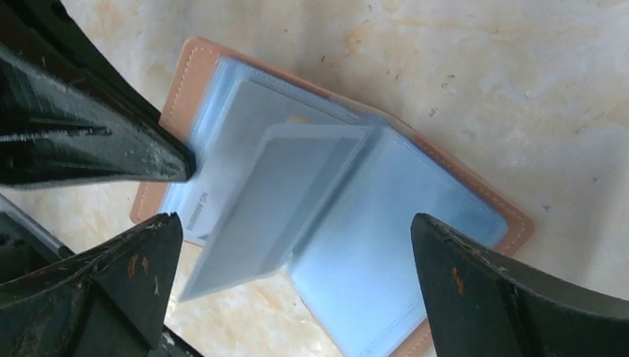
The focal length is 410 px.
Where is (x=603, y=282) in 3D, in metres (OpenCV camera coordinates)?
(0.097, 0.035, 0.139)

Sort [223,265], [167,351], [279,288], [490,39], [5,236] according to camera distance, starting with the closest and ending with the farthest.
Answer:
[490,39] < [223,265] < [279,288] < [167,351] < [5,236]

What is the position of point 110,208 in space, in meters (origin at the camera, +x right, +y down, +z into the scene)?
(-0.165, 0.024, 0.324)

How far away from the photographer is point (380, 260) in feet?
0.590

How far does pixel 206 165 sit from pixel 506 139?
0.387 ft

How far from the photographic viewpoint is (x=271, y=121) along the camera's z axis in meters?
0.160

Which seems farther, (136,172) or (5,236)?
(5,236)

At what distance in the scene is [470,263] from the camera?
0.326ft

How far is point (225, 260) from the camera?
17.1 cm

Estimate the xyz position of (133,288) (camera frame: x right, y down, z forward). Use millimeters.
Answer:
(-48, 29, 106)

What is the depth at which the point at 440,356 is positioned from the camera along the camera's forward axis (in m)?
0.121

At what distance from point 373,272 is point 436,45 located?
0.100m

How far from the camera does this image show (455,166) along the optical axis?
15.9cm

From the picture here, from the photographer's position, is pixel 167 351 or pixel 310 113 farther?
pixel 167 351

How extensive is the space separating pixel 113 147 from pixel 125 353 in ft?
0.283

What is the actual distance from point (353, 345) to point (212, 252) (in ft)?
0.269

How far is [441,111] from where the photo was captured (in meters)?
0.165

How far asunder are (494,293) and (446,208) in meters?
0.075

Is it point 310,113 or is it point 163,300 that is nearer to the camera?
point 163,300

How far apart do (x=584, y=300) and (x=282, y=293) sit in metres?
0.167

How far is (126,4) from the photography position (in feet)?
0.944

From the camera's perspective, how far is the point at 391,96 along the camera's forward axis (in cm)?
17.6

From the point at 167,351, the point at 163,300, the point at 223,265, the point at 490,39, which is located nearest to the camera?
the point at 163,300
